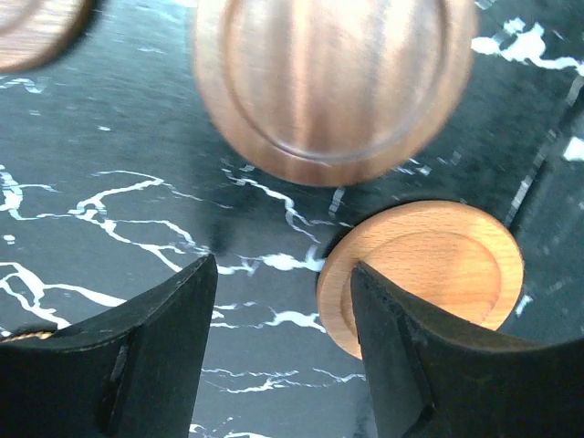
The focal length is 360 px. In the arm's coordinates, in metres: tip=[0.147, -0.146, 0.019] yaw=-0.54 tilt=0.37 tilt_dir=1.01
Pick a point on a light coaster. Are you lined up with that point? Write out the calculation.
Light coaster: at (429, 265)
Where the gripper would land: (281, 256)
Gap right in the image: about 0.065 m
Gap up in the image: about -0.003 m
Image right, in the arm's axes = (cos(yaw), sin(yaw)) = (cos(-0.54), sin(-0.54)) = (0.858, -0.514)
Image up, in the arm's axes = (-sin(yaw), cos(yaw)) = (0.514, 0.858)
Move = gap right * image right + gap up * image up = 0.065 * (0.858, -0.514) + (-0.003) * (0.514, 0.858) = (0.054, -0.036) m
New position = tip + move = (0.147, -0.146) + (0.054, -0.036) = (0.201, -0.182) m
Length of the move = sqrt(0.054^2 + (-0.036)^2) = 0.065 m
Lined up (within 0.02 m)? 0.065 >= 0.02, so no
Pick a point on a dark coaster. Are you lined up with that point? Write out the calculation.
Dark coaster: at (328, 82)
Where the gripper would land: (281, 256)
Gap right in the image: about 0.016 m
Gap up in the image: about 0.072 m
Image right, in the arm's axes = (cos(yaw), sin(yaw)) = (cos(-0.54), sin(-0.54)) = (0.858, -0.514)
Image up, in the arm's axes = (-sin(yaw), cos(yaw)) = (0.514, 0.858)
Move = gap right * image right + gap up * image up = 0.016 * (0.858, -0.514) + 0.072 * (0.514, 0.858) = (0.051, 0.054) m
New position = tip + move = (0.147, -0.146) + (0.051, 0.054) = (0.198, -0.092) m
Length of the move = sqrt(0.051^2 + 0.054^2) = 0.074 m
Lined up (within 0.02 m)? 0.074 >= 0.02, so no
